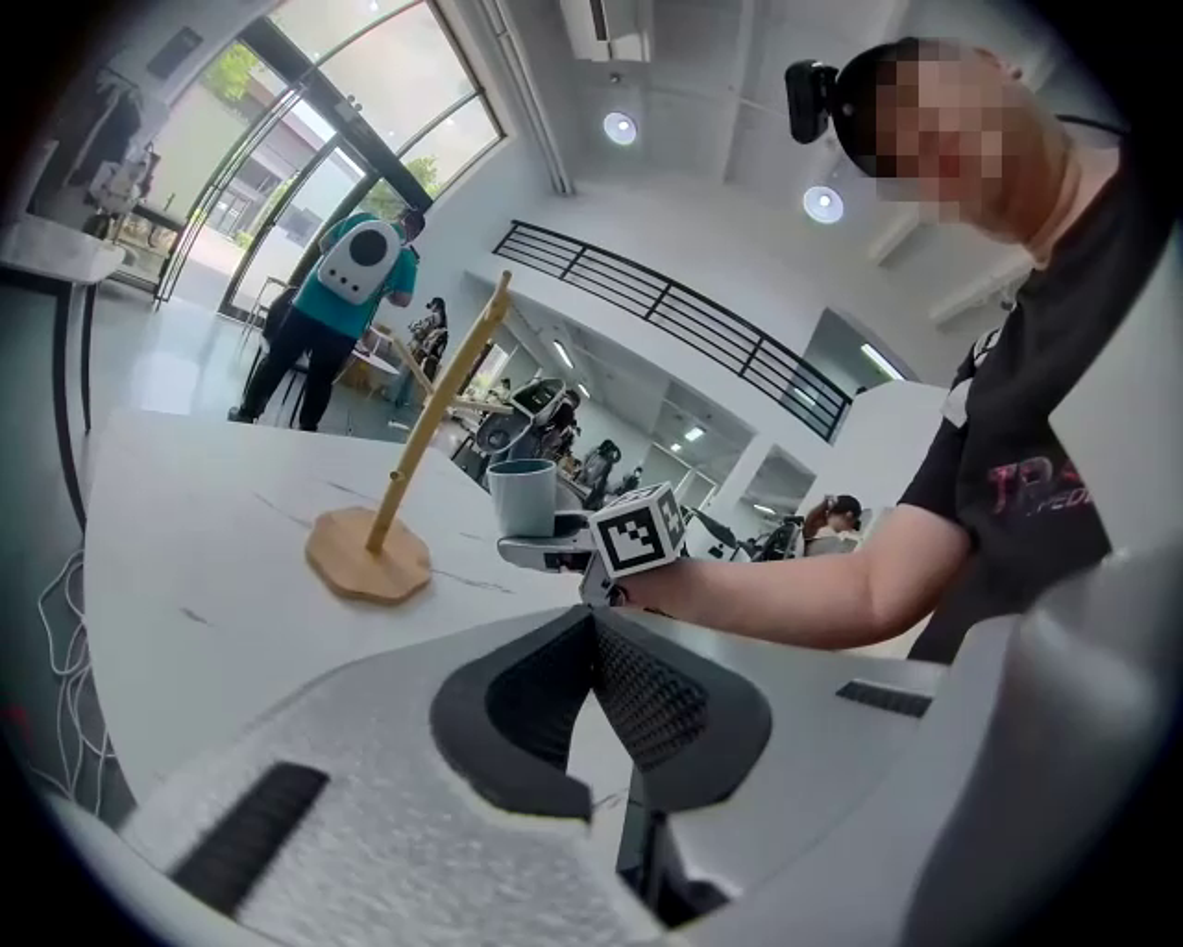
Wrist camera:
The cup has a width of 71 millimetres.
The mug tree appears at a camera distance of 269 millimetres.
